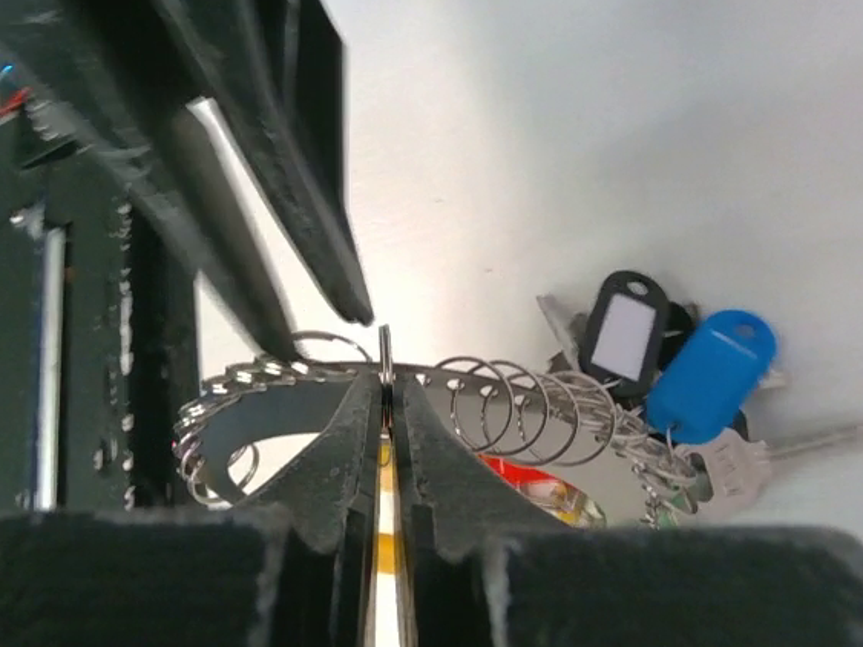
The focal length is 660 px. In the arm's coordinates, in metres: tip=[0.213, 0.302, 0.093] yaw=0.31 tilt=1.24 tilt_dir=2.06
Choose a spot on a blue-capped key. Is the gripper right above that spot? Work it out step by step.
Blue-capped key: pixel (712, 376)
Where the gripper would land: (386, 387)
Gap right in the picture ≈ 0.066 m
Gap up in the picture ≈ 0.009 m
Picture right, in the arm's axes = (cos(yaw), sin(yaw)) = (cos(0.31), sin(0.31)) = (0.952, 0.305)
Picture up, in the arm's axes = (-sin(yaw), cos(yaw)) = (-0.305, 0.952)
Move = gap right · picture right + gap up · picture up = 0.066 · (0.952, 0.305) + 0.009 · (-0.305, 0.952) = (0.060, 0.029) m
Goal = tip + move = (0.213, 0.302) + (0.060, 0.029) = (0.273, 0.331) m
Distance to move = √(0.060² + 0.029²) = 0.067 m
Lined up (within 0.02 m)? 0.067 ≥ 0.02, so no
